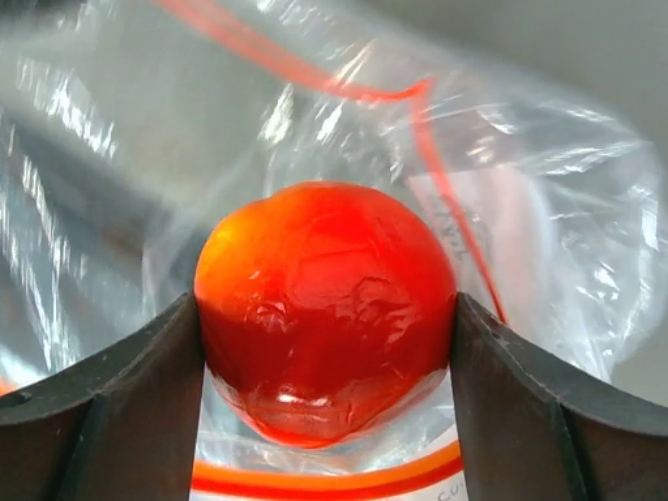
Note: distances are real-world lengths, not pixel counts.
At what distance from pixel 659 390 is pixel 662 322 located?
0.118ft

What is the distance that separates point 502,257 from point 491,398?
0.132 m

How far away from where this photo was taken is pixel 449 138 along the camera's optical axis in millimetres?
219

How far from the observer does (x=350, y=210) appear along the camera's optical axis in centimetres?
12.8

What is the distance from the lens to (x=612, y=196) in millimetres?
209

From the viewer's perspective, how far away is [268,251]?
123mm

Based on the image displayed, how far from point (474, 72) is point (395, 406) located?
140 mm

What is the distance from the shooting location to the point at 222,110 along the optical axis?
0.783 feet

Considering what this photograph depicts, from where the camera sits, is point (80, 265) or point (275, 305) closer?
point (275, 305)

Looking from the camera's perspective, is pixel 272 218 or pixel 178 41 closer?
pixel 272 218

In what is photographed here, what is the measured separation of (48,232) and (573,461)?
0.943 feet

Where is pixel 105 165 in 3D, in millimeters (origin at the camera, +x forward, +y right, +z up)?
(267, -119, 45)

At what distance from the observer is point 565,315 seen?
0.227 metres

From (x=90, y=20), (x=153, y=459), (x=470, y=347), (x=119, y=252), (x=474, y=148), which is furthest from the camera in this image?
(x=119, y=252)

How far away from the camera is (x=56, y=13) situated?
13.4cm

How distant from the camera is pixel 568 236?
221 mm

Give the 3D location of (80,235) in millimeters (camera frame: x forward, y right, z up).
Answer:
(280, -139, 8)
